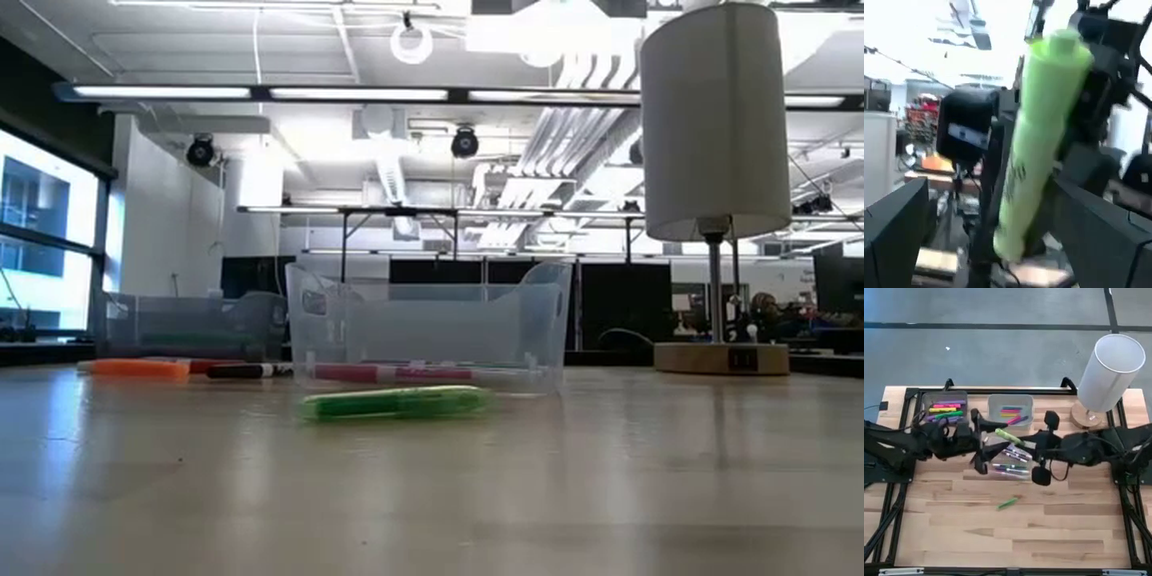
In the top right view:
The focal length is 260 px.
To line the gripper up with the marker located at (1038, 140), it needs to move 1.4 cm to the right.
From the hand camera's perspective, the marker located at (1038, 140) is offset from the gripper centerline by 2.5 cm up.
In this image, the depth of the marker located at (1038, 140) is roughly 9.4 cm.
